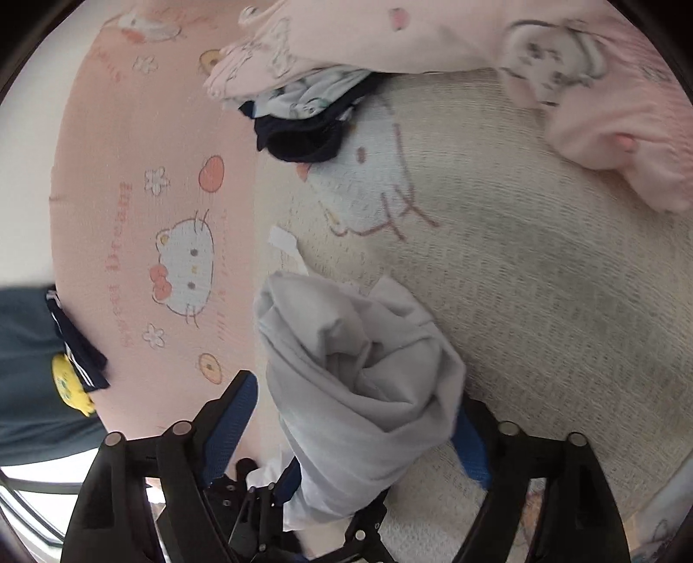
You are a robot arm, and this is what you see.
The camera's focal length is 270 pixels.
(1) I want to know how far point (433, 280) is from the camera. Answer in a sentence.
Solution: In this image, the depth of point (433, 280) is roughly 106 mm.
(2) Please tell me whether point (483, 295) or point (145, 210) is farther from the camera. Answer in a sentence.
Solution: Ranking point (483, 295) and point (145, 210) by depth, the farther comes out as point (145, 210).
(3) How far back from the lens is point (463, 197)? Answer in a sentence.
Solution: The scene depth at point (463, 197) is 88 mm.
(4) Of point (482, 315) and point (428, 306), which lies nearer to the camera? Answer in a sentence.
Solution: Of the two, point (482, 315) and point (428, 306), the one nearest the camera is point (482, 315).
